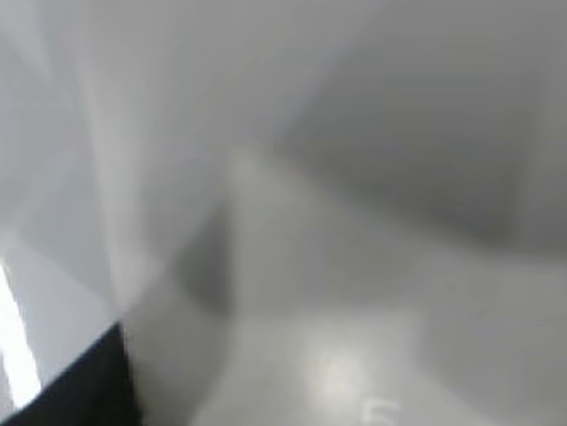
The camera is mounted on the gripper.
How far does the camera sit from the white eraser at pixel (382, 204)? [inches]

Approximately 3.7 in.

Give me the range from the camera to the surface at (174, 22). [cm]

9.1 cm from the camera.

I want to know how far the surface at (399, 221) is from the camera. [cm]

Roughly 9.5 cm.

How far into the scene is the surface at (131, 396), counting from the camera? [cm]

Its depth is about 10.3 cm.

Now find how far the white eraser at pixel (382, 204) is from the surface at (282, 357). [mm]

Just about 25 mm.

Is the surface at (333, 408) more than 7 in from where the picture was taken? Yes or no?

no

